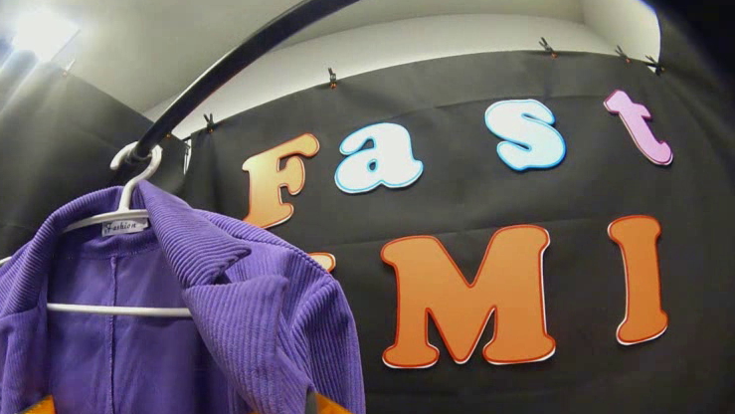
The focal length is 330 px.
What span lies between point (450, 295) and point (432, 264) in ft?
0.28

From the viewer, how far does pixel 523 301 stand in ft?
1.91

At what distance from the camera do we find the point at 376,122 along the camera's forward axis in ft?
2.93

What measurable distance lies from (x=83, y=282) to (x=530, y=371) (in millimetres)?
751

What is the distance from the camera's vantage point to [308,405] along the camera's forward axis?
0.342 ft

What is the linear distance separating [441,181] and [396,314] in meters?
0.36

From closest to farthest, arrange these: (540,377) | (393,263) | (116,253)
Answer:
1. (116,253)
2. (540,377)
3. (393,263)

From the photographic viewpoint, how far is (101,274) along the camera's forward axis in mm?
209

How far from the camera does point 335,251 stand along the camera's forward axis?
2.582 ft

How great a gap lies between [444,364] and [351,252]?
1.209 feet

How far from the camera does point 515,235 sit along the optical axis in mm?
638

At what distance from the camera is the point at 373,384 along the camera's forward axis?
628 millimetres

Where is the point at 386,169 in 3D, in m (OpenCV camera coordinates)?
(0.051, -0.109, 0.823)

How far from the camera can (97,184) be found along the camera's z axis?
2.362 feet

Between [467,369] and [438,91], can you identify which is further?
[438,91]

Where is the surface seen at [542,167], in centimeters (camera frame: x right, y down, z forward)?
(41.1, -11.8, 66.9)

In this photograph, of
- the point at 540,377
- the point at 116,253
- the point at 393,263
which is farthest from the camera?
the point at 393,263

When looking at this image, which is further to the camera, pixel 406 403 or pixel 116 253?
pixel 406 403

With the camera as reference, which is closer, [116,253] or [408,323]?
[116,253]

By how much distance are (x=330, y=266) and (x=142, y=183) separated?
0.59 metres

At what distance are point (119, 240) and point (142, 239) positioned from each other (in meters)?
0.03

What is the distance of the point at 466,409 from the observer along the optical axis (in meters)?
0.53

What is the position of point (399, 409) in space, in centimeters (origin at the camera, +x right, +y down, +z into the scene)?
(10.0, 49.6, 58.3)
